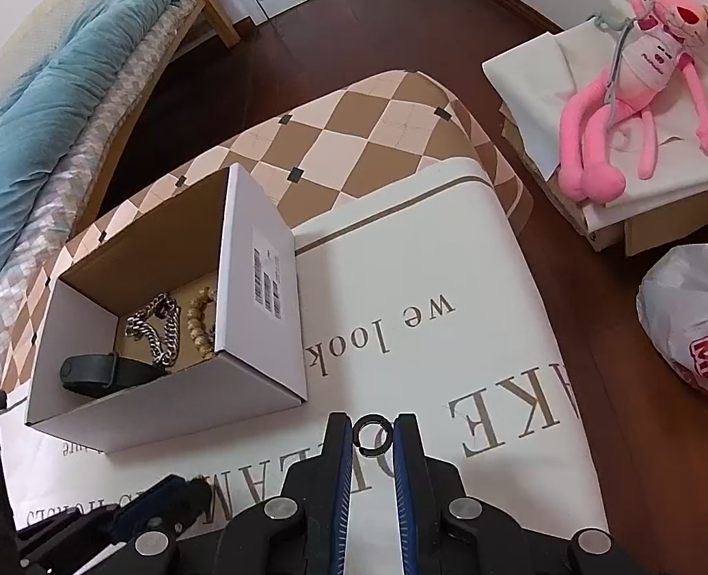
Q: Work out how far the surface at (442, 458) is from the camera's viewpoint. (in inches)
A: 6.8 inches
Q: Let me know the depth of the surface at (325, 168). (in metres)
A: 0.304 metres
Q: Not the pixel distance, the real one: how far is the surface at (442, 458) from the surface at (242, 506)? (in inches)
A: 4.3 inches
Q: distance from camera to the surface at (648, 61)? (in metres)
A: 0.452 metres
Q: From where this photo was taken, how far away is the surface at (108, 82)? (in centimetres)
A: 80.8 centimetres
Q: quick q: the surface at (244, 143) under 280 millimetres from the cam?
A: nope
